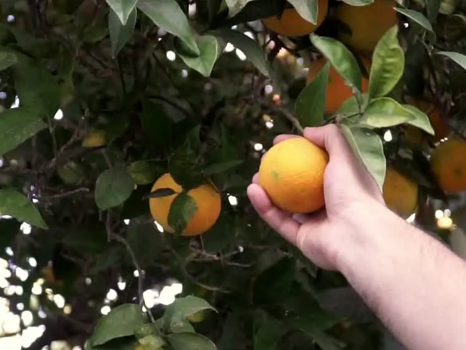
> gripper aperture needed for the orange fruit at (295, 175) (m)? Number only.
0.074
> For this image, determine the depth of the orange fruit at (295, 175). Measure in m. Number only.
1.065
